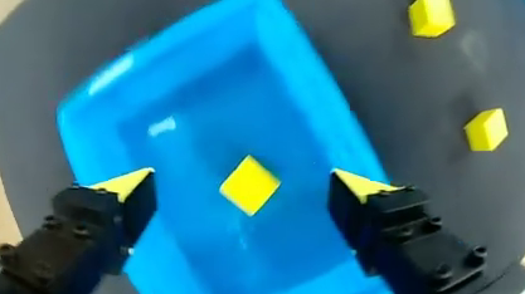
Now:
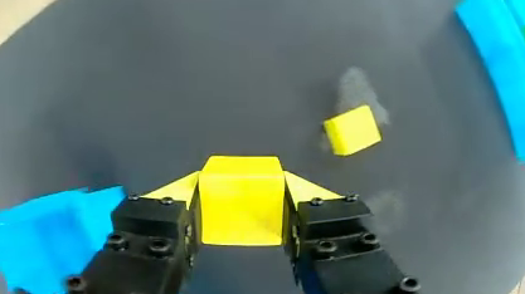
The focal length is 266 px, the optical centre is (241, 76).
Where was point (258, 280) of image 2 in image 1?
[407, 118]
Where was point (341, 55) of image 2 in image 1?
out of view
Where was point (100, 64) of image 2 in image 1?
out of view
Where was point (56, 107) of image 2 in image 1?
out of view
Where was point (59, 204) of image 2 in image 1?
[234, 7]
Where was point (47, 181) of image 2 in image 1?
hidden
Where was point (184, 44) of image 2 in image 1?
out of view
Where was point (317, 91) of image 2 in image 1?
out of view
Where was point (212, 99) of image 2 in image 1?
out of view
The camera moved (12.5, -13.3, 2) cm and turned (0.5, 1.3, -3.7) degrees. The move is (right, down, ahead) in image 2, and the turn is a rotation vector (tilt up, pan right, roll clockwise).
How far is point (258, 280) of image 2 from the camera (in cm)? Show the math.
Same point in image 1: (407, 118)
Lens distortion: too large to triangulate
Depth ≈ 18.3 cm
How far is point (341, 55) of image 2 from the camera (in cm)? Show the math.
Same point in image 1: out of view, so can't triangulate
Depth ≈ 22.6 cm
